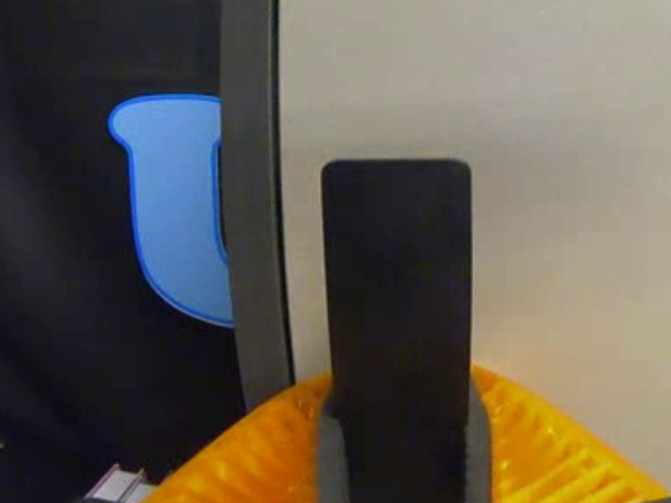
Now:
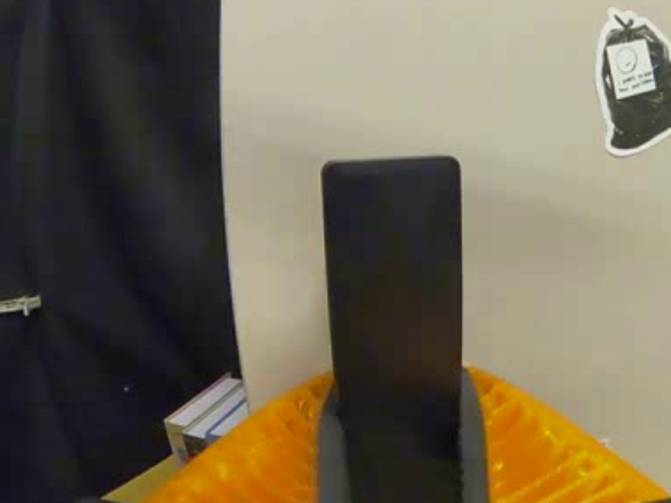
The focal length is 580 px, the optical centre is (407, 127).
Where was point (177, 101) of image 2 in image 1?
[23, 88]
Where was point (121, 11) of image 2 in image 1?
out of view
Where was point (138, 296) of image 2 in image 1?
out of view
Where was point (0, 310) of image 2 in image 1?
out of view
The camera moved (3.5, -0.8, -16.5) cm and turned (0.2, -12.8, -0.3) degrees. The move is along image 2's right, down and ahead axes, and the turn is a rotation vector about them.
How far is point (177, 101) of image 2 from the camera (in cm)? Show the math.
Match in image 1: (23, 88)
Lens distortion: too large to triangulate
Depth by eye: about 80.7 cm
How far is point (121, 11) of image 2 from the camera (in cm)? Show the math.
Match in image 1: out of view, so can't triangulate
Depth by eye: about 82.6 cm
